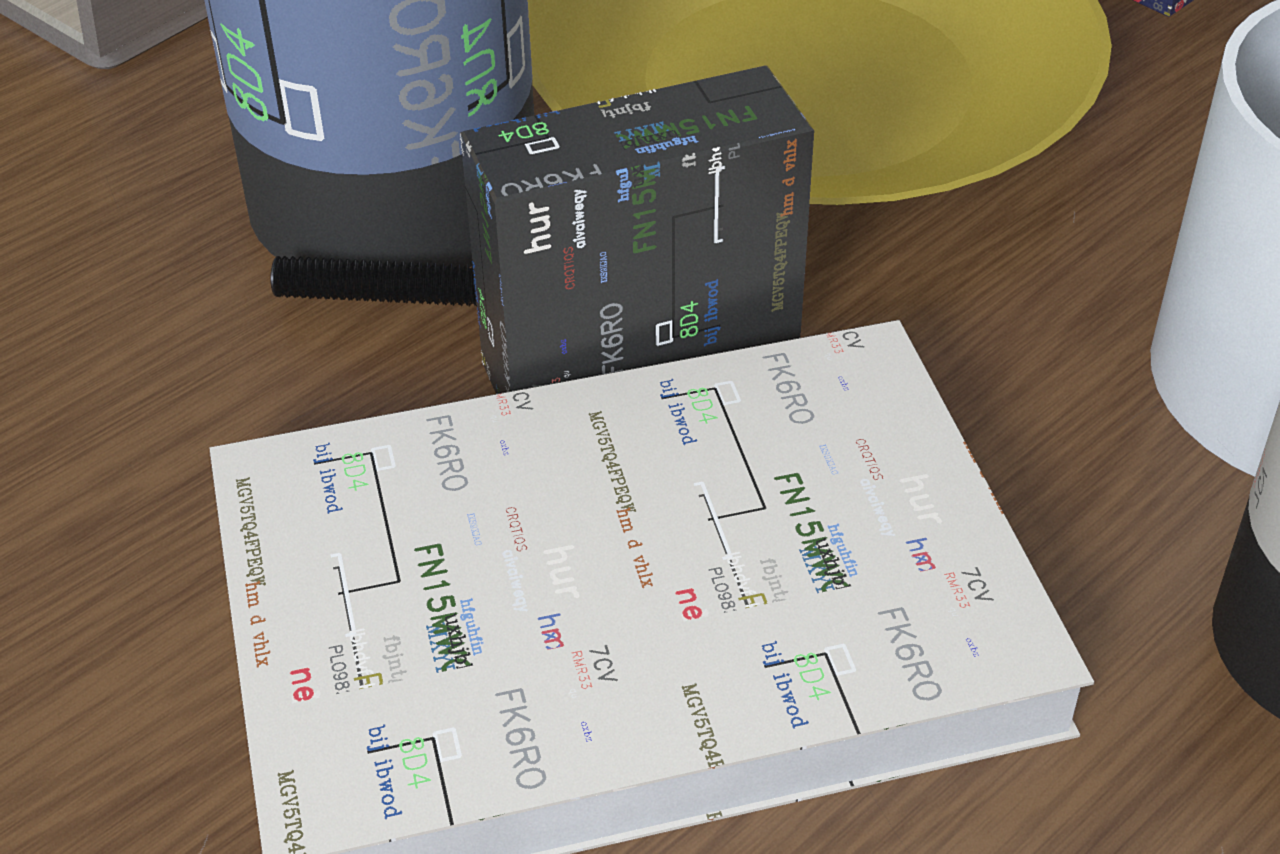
Query: How far from the camera would you say the book at (628, 605) is?
A) 0.810 m
B) 1.566 m
C) 0.419 m
Result: C) 0.419 m
Query: How far from the camera would you say the box at (639, 229) is?
A) 1.921 m
B) 0.732 m
C) 0.452 m
D) 1.186 m
Result: C) 0.452 m
Query: How far from the camera would you say point (326, 10) is?
A) 0.466 m
B) 0.835 m
Result: A) 0.466 m
Query: How far from the camera would you say point (338, 352) is?
A) 0.351 m
B) 0.511 m
Result: B) 0.511 m
Query: How far from the camera would you say point (415, 826) is?
A) 0.378 m
B) 0.684 m
Result: A) 0.378 m
Query: How far from the camera would you say point (759, 360) is?
A) 0.299 m
B) 0.476 m
Result: B) 0.476 m
Query: Between point (1192, 150) and the box at (639, 229), what's the distance?
A) 0.521 m
B) 0.332 m
C) 0.211 m
Result: C) 0.211 m
Query: Tell me how far it is between point (1209, 433) and the book at (628, 605).
A) 0.165 m
B) 0.624 m
C) 0.085 m
D) 0.321 m
Result: A) 0.165 m
